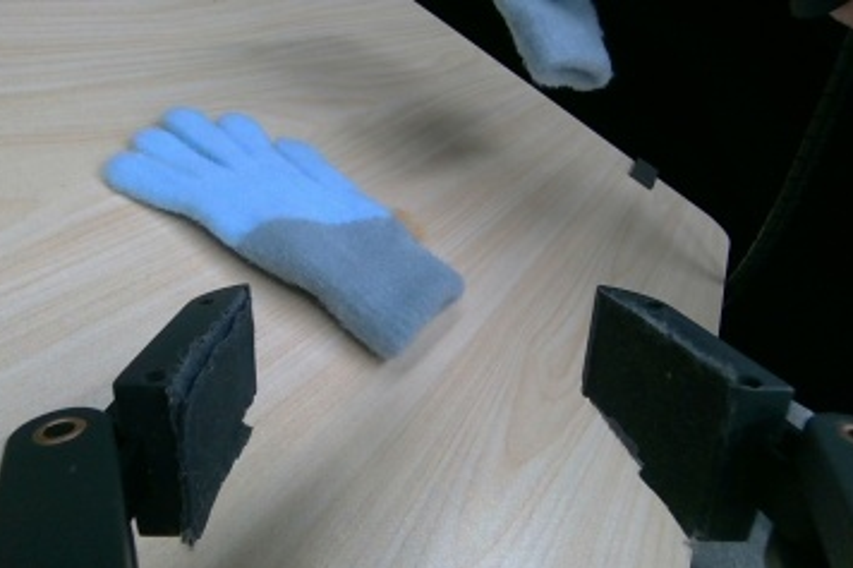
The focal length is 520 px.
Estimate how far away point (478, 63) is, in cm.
43.0
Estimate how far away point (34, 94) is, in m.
0.195
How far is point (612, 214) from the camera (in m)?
0.342
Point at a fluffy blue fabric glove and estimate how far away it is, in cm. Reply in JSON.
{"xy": [257, 185], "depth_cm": 19.7}
